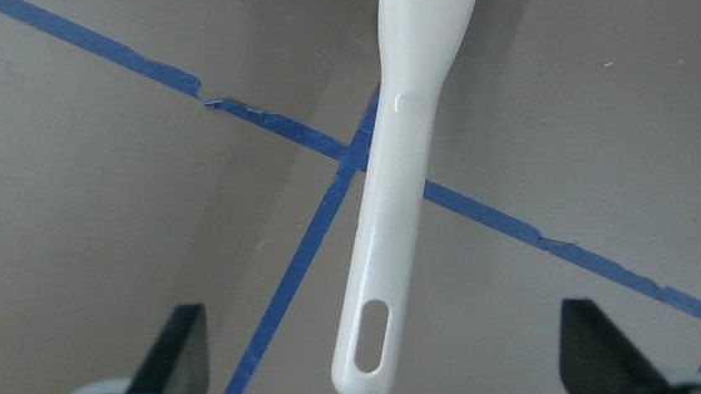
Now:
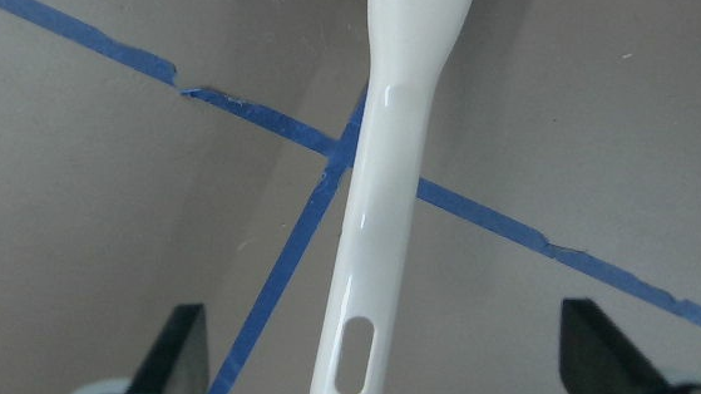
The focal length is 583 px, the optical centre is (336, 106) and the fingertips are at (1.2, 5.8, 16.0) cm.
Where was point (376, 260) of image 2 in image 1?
[386, 252]
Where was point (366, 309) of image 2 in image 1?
[381, 292]
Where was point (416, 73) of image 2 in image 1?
[423, 81]
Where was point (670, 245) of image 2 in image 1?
[652, 236]
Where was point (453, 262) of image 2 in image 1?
[454, 256]
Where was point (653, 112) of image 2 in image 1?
[633, 115]
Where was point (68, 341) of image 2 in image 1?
[94, 339]
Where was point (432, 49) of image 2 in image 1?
[435, 60]
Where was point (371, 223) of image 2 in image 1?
[385, 218]
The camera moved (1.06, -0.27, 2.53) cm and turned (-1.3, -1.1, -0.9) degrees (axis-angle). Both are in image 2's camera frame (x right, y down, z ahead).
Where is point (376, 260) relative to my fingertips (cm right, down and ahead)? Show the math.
Match in image 1: (386, 252)
Lens distortion: small
With the camera's turn undone = (386, 252) rotated by (1.3, 1.1, 0.9) degrees = (395, 239)
Parallax in y = 239 - 260 = -21 px
Pixels from centre = 239 - 106 = 133 px
Depth = (focal length * move down - pixels from centre * move ahead) / parallax = (583 * (-0.27) - 133 * 2.53) / (-21) = (-157.41 - 336.49) / (-21) = -493.9 / (-21) = 23.5 cm
Right of the camera = (x - centre x) * depth / focal length = (376 - 336) * 23.5 / 583 = 1.6 cm
Down from the camera = (y - centre y) * depth / focal length = (260 - 106) * 23.5 / 583 = 6.2 cm
From the fingertips = (right, down, depth) - fingertips = (1.6, 6.2, 23.5) - (1.2, 5.8, 16.0) = (0.4, 0.4, 7.5) cm
Between the fingers? no
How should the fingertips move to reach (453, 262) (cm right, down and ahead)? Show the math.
Match in image 1: (454, 256)
Lens distortion: small
With the camera's turn undone = (454, 256) rotated by (1.3, 1.1, 0.9) degrees = (463, 244)
Parallax in y = 244 - 262 = -18 px
Pixels from centre = 244 - 106 = 138 px
Depth = (focal length * move down - pixels from centre * move ahead) / parallax = (583 * (-0.27) - 138 * 2.53) / (-18) = (-157.41 - 349.14) / (-18) = -506.55 / (-18) = 28.1 cm
Right of the camera = (x - centre x) * depth / focal length = (453 - 336) * 28.1 / 583 = 5.6 cm
Down from the camera = (y - centre y) * depth / focal length = (262 - 106) * 28.1 / 583 = 7.5 cm
From the fingertips = (right, down, depth) - fingertips = (5.6, 7.5, 28.1) - (1.2, 5.8, 16.0) = (4.4, 1.7, 12.1) cm
Between the fingers? no
